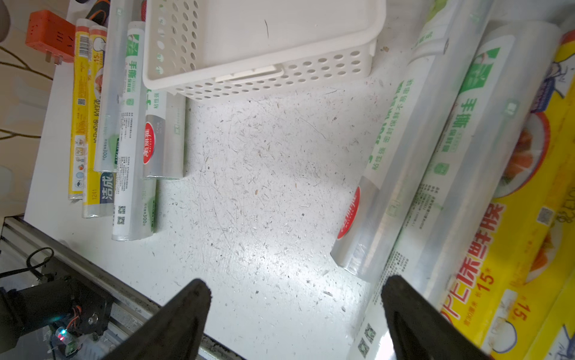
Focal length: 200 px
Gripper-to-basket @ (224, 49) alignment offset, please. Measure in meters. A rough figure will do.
0.10 left, 0.11 up
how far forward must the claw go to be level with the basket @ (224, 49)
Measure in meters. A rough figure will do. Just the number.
0.27
